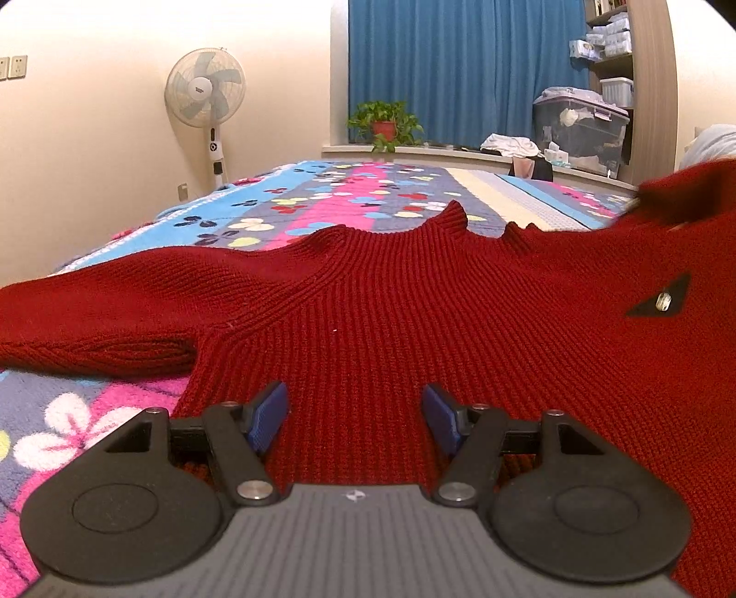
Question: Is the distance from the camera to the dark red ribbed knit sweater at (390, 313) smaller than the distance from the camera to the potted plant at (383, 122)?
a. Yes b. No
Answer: a

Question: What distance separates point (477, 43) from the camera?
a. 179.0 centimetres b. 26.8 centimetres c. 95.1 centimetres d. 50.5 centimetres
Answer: a

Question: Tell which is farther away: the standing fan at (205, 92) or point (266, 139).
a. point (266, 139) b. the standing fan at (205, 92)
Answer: a

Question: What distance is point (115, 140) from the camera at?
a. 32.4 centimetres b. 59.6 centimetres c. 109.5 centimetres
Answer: c

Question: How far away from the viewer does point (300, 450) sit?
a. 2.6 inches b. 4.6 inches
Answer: b

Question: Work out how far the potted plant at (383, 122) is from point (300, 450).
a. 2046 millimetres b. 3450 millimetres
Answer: a

